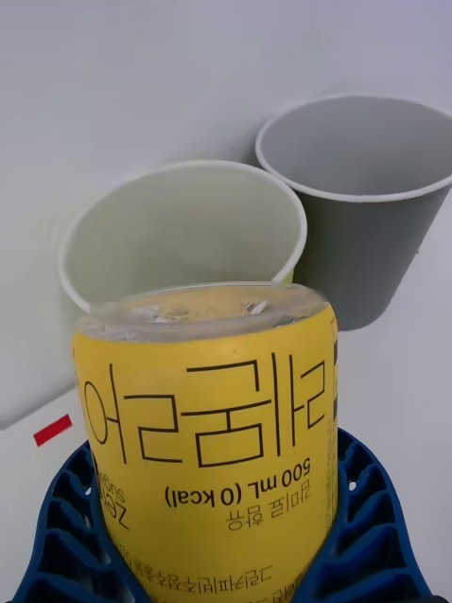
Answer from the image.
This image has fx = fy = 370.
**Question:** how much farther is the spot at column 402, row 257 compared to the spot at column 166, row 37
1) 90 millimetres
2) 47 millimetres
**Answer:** 1

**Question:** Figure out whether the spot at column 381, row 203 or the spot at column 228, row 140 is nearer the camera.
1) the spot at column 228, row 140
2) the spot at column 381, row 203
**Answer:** 2

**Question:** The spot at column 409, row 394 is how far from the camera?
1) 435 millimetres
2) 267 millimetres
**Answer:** 1

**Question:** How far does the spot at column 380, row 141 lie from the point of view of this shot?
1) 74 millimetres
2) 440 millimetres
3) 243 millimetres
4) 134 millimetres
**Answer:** 2

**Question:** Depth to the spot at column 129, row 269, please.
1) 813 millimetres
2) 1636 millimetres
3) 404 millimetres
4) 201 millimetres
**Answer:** 3

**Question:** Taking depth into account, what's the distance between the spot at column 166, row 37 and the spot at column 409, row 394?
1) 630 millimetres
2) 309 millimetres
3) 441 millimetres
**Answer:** 3

